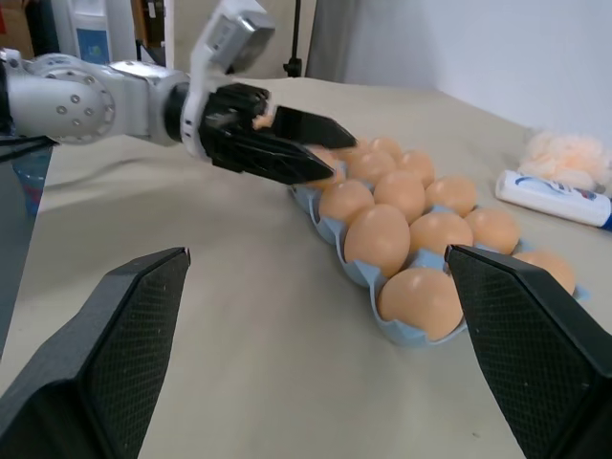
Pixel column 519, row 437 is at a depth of seven centimetres.
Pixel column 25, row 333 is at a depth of nineteen centimetres.
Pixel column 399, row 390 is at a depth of nineteen centimetres.
